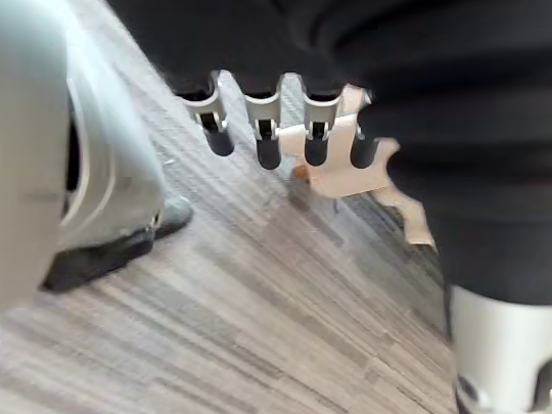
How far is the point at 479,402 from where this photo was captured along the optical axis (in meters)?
0.06

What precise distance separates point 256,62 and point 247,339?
0.60m

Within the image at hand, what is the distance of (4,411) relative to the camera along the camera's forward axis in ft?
1.57

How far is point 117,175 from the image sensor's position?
19.9 cm

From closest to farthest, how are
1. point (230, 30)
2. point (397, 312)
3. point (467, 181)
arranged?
1. point (467, 181)
2. point (230, 30)
3. point (397, 312)

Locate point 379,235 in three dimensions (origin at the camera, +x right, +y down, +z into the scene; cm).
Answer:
(24.9, 6.9, 71.8)

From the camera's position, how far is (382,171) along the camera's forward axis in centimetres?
44.9

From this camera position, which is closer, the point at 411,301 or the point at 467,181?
the point at 467,181

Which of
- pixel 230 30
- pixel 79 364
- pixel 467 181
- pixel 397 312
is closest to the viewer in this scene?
pixel 467 181

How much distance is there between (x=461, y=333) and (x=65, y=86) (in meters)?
0.16

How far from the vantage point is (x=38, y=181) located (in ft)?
0.42

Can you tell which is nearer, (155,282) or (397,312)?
(155,282)

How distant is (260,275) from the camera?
61.8cm

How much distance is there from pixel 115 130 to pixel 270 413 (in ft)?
2.08

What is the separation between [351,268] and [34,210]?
634mm

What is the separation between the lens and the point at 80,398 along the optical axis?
0.51 metres

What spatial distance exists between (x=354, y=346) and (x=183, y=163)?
540 mm

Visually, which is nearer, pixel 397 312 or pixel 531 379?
pixel 531 379

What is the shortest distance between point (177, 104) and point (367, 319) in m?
0.61

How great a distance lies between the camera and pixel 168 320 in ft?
1.82

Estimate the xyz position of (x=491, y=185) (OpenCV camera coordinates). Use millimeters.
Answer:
(31, -3, 42)

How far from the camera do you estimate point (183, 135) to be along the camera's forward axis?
1.895 feet

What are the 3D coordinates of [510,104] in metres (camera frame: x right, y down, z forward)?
(0.031, -0.013, 0.038)
